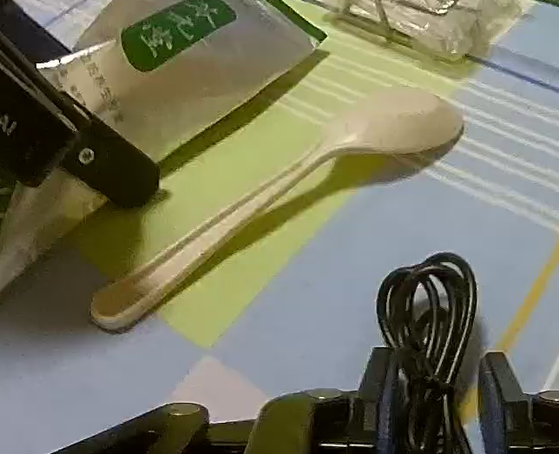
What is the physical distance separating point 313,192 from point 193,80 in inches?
2.45

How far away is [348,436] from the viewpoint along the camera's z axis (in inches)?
3.64

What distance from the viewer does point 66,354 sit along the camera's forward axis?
19.1cm

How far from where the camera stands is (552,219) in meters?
0.20

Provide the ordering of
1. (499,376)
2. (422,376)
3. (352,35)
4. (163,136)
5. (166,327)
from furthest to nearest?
(352,35), (163,136), (166,327), (422,376), (499,376)

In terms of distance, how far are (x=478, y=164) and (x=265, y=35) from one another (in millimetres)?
100

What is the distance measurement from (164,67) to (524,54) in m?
0.15

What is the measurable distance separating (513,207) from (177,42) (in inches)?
5.26

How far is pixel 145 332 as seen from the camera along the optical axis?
0.633 ft

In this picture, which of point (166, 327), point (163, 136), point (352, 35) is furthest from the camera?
point (352, 35)

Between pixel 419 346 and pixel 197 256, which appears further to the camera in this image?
pixel 197 256

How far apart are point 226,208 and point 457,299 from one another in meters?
0.09

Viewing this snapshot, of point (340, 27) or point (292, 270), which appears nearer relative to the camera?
point (292, 270)

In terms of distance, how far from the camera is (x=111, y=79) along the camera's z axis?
0.22 metres

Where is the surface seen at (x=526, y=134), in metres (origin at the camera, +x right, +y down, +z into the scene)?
(0.092, -0.035, 0.232)

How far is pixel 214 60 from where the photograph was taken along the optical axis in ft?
0.79

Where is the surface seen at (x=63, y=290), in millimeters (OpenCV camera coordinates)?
(-72, 21, 208)

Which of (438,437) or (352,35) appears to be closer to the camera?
(438,437)

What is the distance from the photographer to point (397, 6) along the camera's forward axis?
27.6 centimetres

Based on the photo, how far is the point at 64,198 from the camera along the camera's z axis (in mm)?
209

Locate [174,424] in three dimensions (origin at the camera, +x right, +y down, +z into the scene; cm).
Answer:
(-1.6, 2.8, 9.0)

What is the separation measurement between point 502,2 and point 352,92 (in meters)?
0.10

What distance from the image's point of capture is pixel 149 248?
0.705ft
